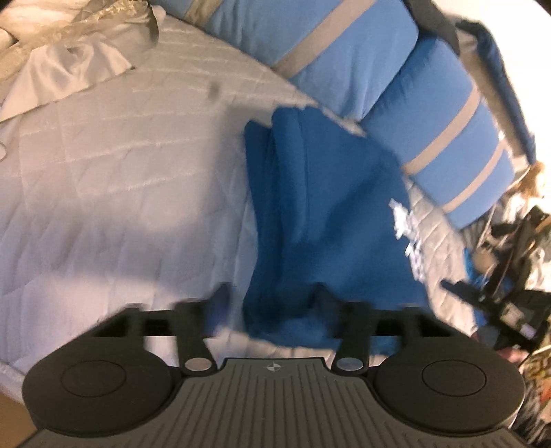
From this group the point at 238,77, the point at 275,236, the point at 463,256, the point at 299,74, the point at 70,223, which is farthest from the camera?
the point at 463,256

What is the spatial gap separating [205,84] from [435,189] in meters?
0.627

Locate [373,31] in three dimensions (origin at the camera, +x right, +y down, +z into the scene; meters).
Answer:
(0.191, -0.376, 0.350)

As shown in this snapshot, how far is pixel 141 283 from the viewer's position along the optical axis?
0.165 meters

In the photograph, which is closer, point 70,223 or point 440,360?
point 440,360

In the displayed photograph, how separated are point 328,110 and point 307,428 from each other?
534 mm

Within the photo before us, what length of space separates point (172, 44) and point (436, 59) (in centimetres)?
53.1

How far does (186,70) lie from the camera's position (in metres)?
0.293

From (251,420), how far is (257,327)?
0.482 feet

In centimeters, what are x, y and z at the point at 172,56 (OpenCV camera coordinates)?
(-14.6, -25.2, 28.8)

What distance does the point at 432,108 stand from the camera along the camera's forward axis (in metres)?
0.454

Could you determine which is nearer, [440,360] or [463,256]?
[440,360]

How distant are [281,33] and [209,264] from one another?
0.400m

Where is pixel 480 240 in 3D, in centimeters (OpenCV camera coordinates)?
(71.5, 3.4, 67.0)

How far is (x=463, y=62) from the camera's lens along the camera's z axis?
44.2 centimetres

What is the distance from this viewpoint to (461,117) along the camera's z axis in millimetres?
456

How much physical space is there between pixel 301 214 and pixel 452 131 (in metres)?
0.550

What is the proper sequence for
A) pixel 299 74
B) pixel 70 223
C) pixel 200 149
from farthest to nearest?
pixel 299 74
pixel 200 149
pixel 70 223

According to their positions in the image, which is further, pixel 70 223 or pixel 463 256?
pixel 463 256

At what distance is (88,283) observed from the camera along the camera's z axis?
5.58 inches

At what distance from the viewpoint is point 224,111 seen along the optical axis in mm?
299

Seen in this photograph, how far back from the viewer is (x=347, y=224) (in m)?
0.225

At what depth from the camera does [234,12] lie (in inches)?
12.14
